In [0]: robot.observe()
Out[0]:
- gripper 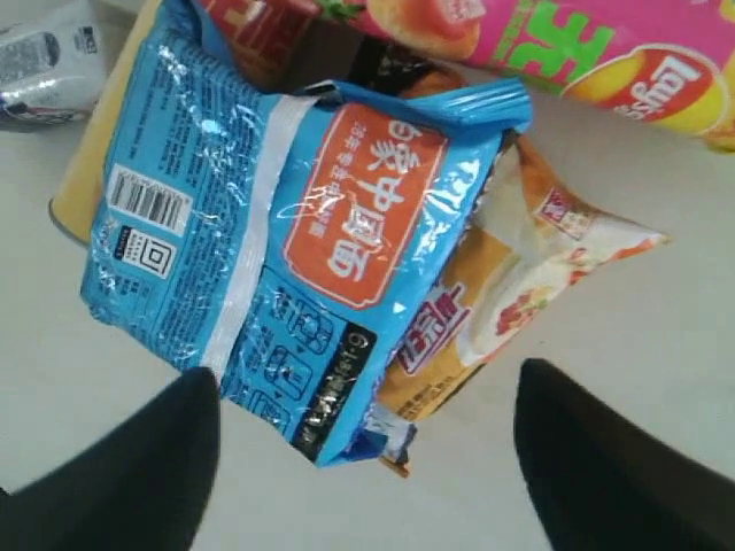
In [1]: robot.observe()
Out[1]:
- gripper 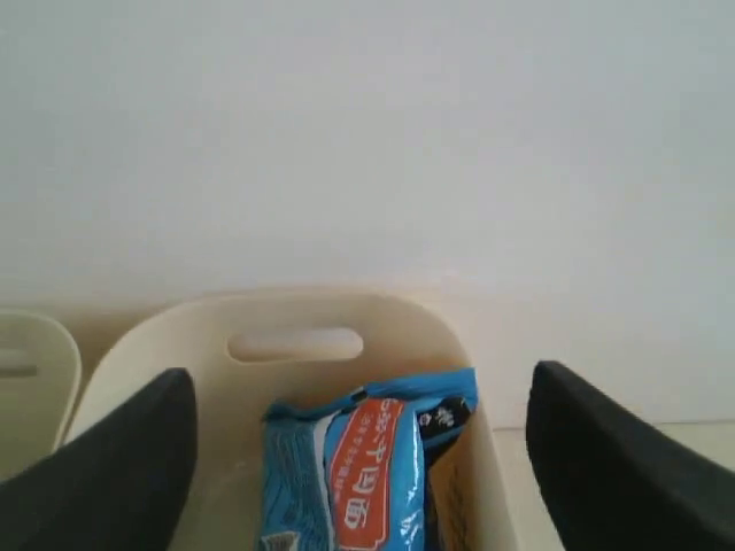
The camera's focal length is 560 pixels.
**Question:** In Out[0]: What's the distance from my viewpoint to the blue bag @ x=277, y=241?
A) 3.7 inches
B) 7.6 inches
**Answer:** B)

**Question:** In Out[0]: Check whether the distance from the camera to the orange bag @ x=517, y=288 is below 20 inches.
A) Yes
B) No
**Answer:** A)

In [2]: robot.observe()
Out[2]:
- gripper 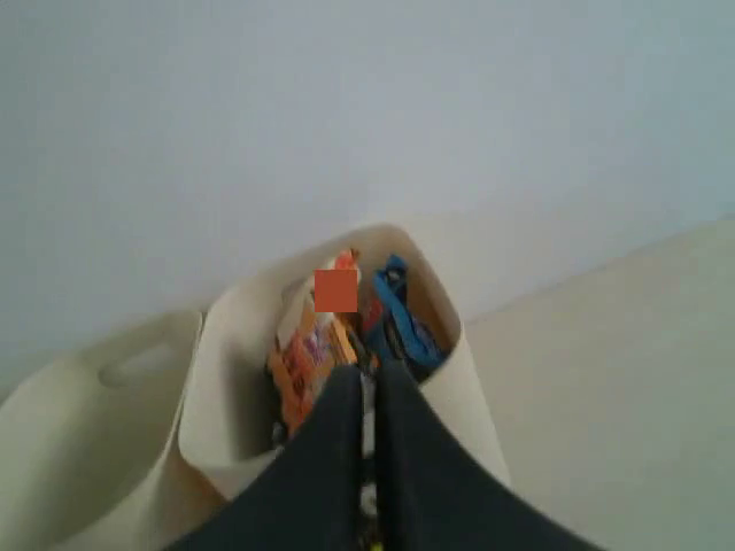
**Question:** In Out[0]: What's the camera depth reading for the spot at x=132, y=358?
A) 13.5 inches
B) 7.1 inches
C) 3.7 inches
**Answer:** A)

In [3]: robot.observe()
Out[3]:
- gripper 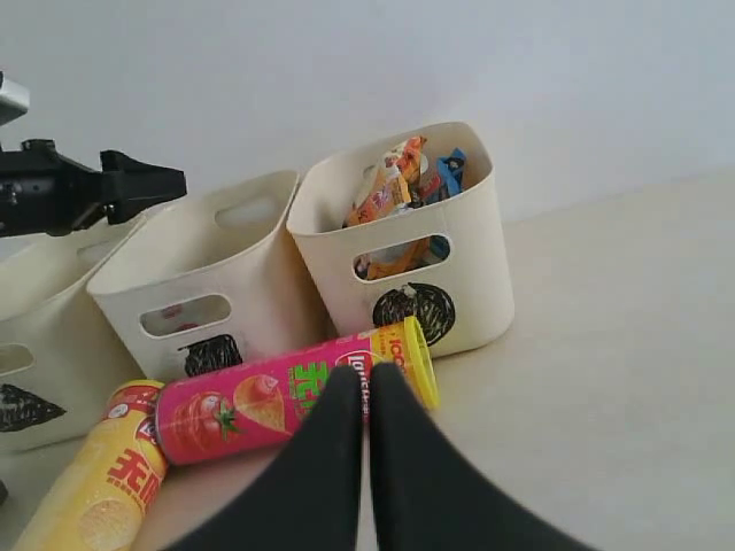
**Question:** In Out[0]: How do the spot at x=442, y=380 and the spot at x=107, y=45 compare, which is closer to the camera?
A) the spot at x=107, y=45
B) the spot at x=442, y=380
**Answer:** B)

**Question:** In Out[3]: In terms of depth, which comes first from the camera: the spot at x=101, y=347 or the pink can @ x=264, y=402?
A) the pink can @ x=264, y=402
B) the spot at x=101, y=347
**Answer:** A)

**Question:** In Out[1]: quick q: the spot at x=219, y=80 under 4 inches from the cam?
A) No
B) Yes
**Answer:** A)

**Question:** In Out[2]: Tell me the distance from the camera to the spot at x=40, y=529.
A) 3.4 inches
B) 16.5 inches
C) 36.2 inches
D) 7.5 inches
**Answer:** B)

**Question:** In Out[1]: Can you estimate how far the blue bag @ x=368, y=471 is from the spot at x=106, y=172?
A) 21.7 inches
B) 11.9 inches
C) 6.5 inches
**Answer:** C)

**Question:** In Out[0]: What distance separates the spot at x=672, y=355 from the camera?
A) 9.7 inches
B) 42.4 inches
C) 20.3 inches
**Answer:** A)

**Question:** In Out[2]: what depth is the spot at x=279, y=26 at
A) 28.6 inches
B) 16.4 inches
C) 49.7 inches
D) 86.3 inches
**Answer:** B)

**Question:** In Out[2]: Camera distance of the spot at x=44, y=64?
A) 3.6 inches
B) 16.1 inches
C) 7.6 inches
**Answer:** B)

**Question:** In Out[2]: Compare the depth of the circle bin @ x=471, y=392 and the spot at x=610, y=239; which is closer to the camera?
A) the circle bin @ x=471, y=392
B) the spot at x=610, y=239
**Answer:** A)

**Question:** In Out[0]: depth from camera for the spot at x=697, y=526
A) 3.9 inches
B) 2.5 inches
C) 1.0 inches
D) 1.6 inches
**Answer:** B)

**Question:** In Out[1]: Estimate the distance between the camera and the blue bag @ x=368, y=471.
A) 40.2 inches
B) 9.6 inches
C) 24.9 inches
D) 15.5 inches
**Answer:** B)

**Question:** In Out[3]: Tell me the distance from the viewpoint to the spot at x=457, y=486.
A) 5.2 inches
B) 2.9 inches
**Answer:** B)

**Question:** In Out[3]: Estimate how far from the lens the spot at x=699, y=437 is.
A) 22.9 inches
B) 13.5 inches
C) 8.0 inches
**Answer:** B)

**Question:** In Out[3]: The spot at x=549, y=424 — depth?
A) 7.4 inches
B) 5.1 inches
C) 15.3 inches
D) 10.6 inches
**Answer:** C)

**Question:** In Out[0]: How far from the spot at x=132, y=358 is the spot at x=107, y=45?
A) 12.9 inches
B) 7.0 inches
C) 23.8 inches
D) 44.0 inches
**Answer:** B)

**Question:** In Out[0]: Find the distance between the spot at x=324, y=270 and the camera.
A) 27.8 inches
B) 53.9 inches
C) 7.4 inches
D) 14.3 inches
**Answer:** C)

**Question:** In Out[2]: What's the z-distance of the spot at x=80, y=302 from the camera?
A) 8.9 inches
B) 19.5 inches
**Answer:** B)

